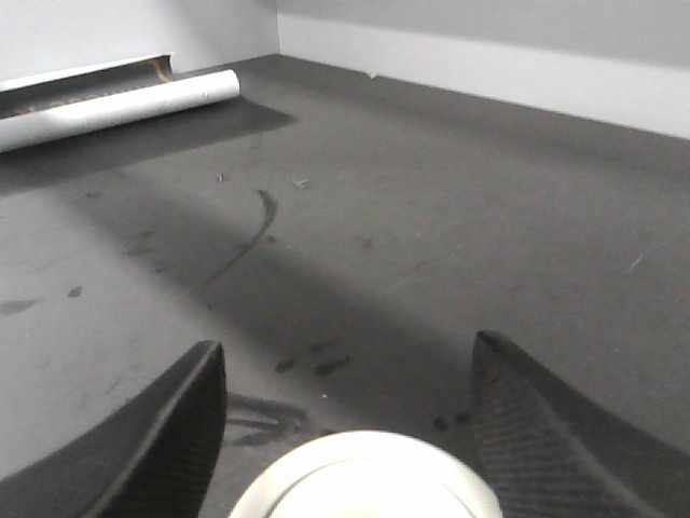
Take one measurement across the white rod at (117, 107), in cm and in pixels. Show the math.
Actual span ≈ 3.6 cm
Endpoints: (114, 94), (121, 123)
Span in pixels = sqrt((121 - 114)^2 + (123 - 94)^2) = 30 px
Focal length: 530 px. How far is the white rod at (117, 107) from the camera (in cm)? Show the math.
Distance = focal length * actual span / span in pixels = 530 * 3.6 / 30 = 63.6 cm
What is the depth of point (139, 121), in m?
0.698
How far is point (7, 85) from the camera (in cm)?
72.7
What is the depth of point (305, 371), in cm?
30.9
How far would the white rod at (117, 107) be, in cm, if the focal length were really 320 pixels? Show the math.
Distance = focal length * actual span / span in pixels = 320 * 3.6 / 30 = 38.4 cm
